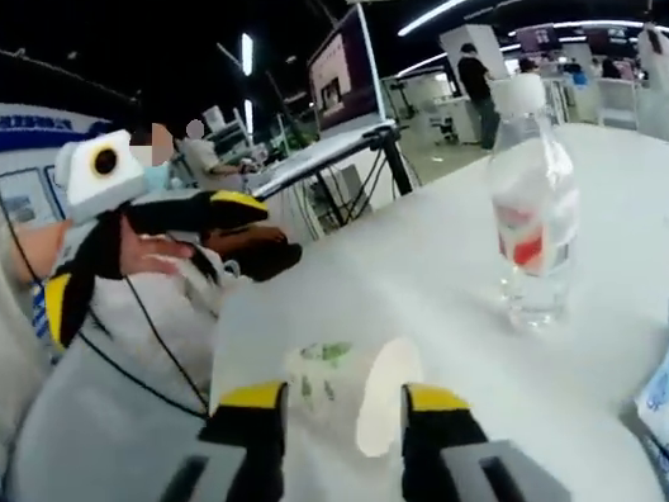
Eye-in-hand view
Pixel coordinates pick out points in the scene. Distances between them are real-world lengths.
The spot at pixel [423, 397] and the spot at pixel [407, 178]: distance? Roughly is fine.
The distance separating the spot at pixel [423, 397] and the spot at pixel [407, 178] is roughly 597 mm.
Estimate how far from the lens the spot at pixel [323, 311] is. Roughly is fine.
Seen from the camera, the spot at pixel [323, 311] lies at a depth of 298 mm.
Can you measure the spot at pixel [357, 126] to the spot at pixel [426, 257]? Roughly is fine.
In the real scene, the spot at pixel [357, 126] and the spot at pixel [426, 257] are separated by 314 mm, point to point.
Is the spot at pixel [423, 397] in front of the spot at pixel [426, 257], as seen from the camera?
Yes.
